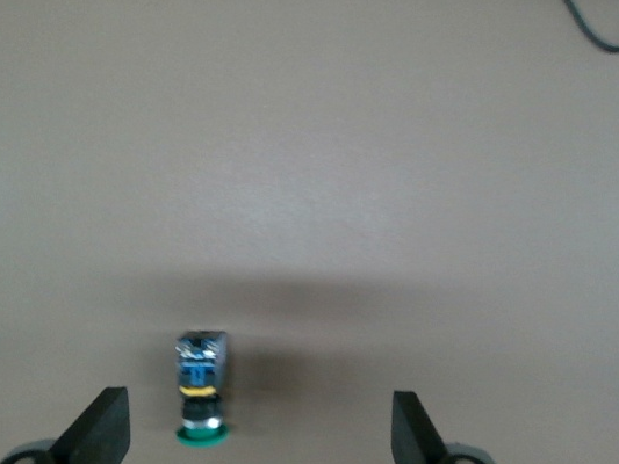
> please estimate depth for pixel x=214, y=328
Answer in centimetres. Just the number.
34.8
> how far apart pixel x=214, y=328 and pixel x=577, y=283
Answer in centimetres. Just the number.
28.8
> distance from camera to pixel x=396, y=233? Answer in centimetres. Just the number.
35.5
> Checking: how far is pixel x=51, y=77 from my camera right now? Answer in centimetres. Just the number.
34.9
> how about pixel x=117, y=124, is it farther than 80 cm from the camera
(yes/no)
No.
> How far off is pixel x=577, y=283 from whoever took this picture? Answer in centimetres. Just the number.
35.9
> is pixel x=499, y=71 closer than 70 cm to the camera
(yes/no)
Yes.
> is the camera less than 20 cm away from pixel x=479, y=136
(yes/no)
No.
